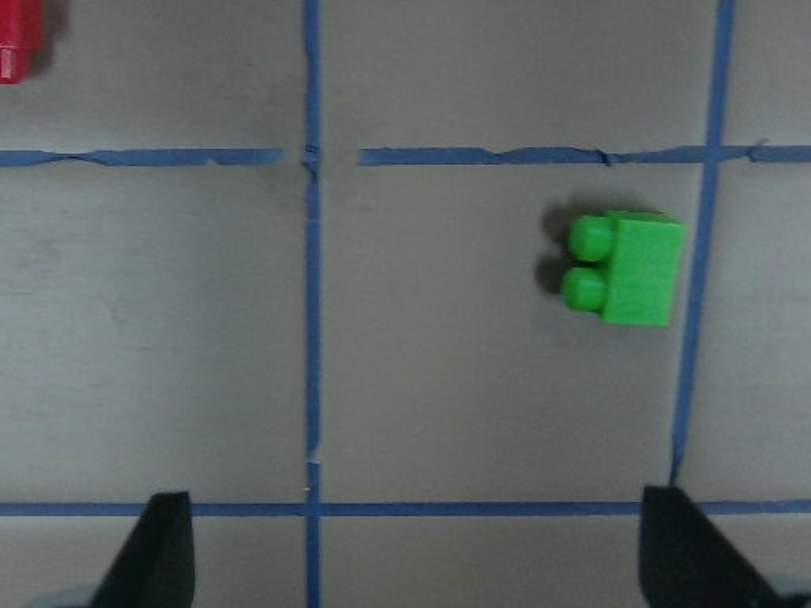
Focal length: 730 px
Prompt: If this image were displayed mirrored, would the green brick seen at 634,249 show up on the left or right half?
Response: left

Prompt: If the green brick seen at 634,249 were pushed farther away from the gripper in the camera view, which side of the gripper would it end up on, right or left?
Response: right

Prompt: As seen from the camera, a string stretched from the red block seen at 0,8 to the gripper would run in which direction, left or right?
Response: right

